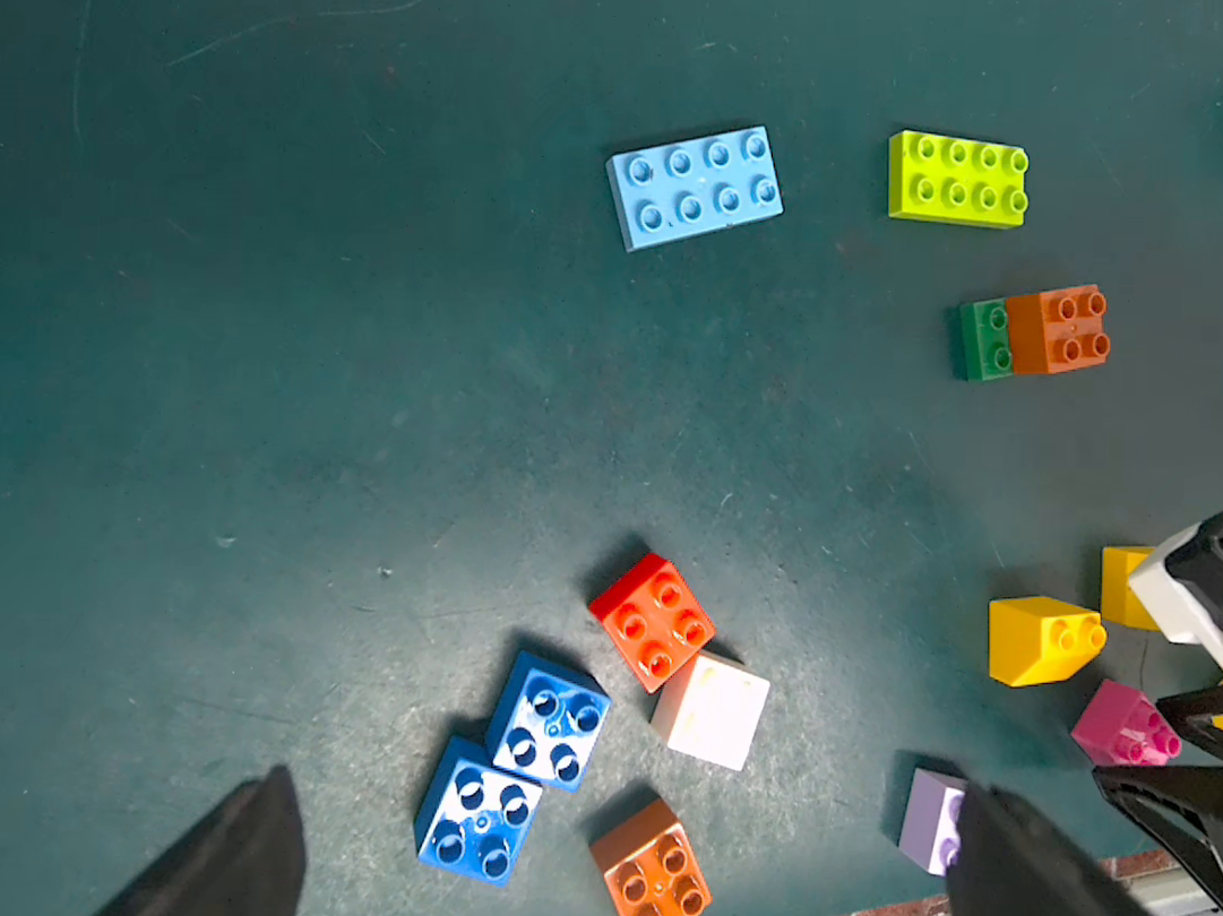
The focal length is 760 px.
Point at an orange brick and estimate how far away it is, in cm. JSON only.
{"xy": [644, 855], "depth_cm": 26.7}
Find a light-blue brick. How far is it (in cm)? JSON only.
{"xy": [696, 186], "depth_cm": 27.7}
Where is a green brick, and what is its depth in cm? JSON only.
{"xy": [983, 322], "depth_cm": 31.7}
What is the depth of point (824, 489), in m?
0.30
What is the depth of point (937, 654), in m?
0.32
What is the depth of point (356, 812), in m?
0.25
